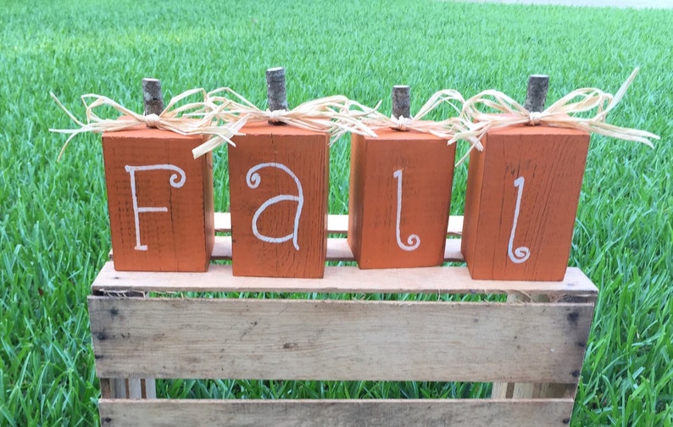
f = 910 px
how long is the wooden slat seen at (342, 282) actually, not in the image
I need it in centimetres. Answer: 47.2 centimeters
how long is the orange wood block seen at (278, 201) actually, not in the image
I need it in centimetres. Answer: 13.7 centimeters
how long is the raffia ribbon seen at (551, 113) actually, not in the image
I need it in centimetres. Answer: 18.4 centimeters
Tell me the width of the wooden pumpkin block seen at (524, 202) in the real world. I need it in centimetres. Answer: 10.3 centimeters
